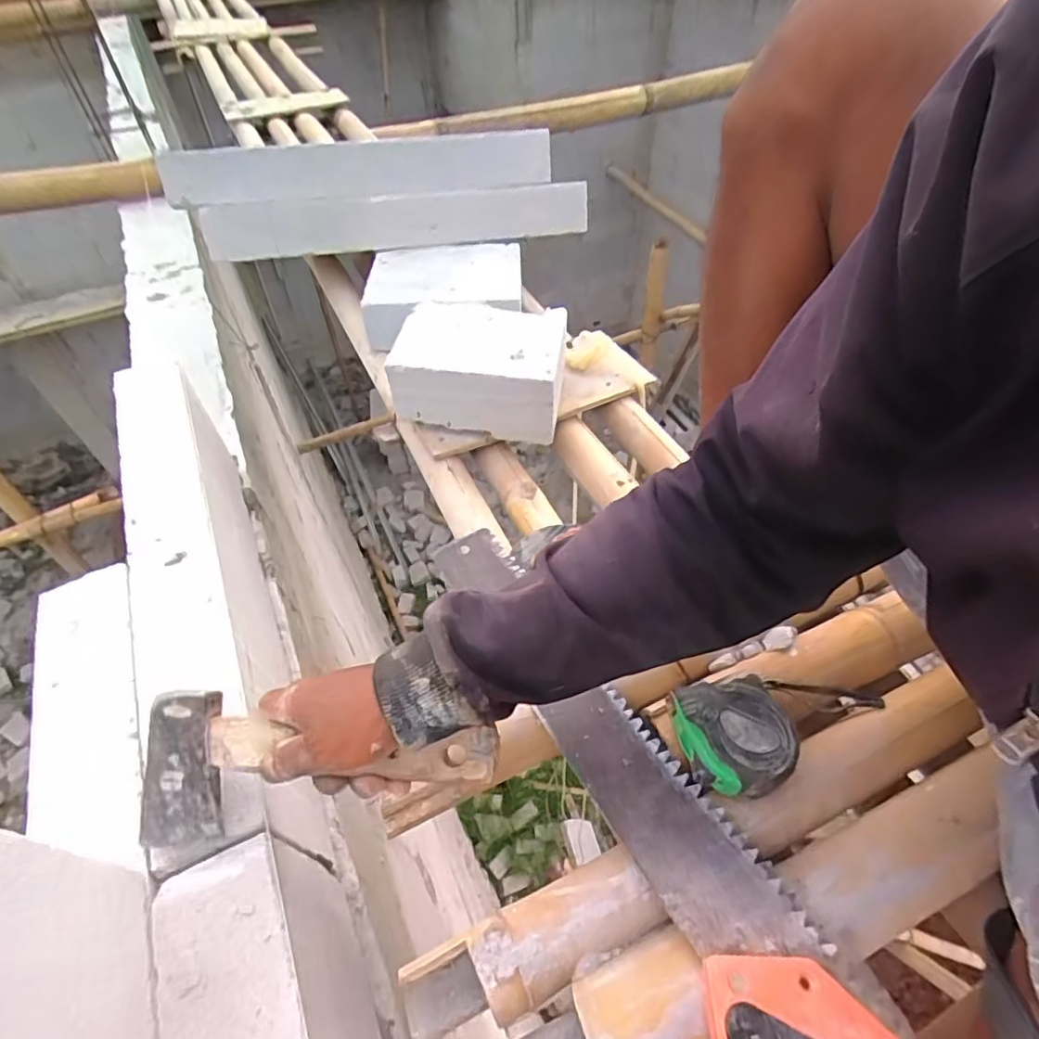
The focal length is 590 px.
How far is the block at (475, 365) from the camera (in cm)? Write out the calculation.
Endpoints: (385, 371), (563, 371)
Real span ≈ 22.4 cm
Span in pixels = 563 - 385 = 178 px
Distance = focal length × real span / span in pixels = 590 × 22.4 / 178 = 74.2 cm
